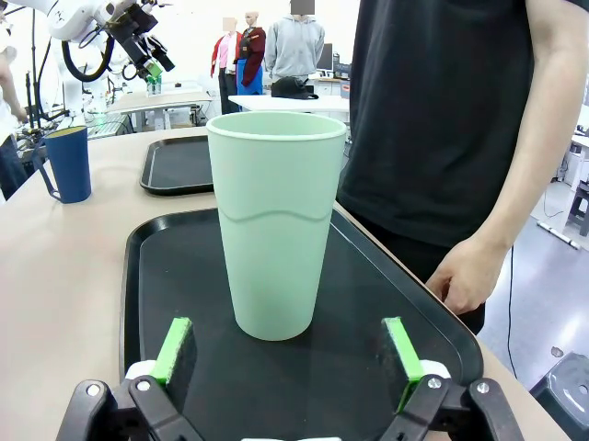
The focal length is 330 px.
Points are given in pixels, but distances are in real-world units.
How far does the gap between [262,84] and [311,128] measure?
3.737 meters

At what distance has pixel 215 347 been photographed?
244 mm

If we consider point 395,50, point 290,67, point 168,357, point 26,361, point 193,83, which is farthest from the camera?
point 193,83

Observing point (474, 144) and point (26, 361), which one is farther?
point (474, 144)

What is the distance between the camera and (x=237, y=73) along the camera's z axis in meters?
3.457

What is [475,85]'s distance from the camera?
13.76 inches

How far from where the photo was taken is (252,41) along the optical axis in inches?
127.57

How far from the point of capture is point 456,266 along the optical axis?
0.325m

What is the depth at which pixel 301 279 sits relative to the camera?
22.5 centimetres

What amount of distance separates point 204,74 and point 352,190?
431.7cm

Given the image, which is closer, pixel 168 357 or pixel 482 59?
pixel 168 357

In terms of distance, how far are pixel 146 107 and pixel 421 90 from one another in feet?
5.067

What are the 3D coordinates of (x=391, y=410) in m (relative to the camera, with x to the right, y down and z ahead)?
(0.065, 0.123, 0.196)

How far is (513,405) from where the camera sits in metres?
0.187

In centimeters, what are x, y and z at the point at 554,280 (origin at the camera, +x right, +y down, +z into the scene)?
(170.8, 34.5, 170.7)

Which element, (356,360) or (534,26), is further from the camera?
(534,26)

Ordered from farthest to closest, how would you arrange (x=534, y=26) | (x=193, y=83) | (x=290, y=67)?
1. (x=193, y=83)
2. (x=290, y=67)
3. (x=534, y=26)

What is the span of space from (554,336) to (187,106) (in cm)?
228.8

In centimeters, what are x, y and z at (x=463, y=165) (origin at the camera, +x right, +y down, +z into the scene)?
(22.0, -8.3, 39.6)

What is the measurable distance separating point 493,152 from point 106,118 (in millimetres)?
2399

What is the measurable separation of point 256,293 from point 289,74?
2.108 meters

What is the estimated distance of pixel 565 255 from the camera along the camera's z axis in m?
1.969

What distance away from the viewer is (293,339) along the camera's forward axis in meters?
0.255
